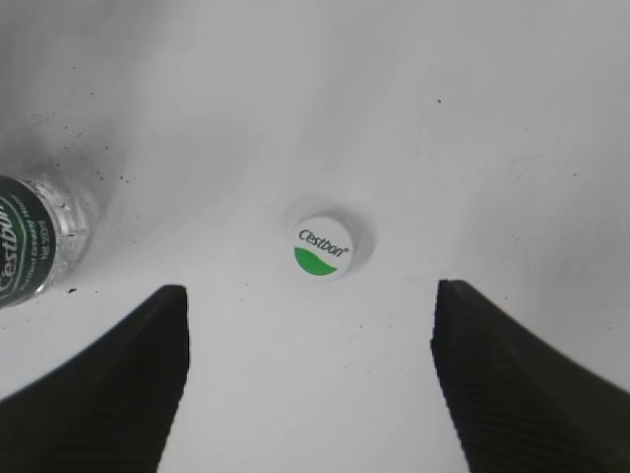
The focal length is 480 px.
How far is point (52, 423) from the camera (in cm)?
6.6
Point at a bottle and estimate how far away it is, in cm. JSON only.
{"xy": [46, 221], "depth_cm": 20.7}
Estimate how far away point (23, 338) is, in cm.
23.7
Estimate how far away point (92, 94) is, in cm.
22.5
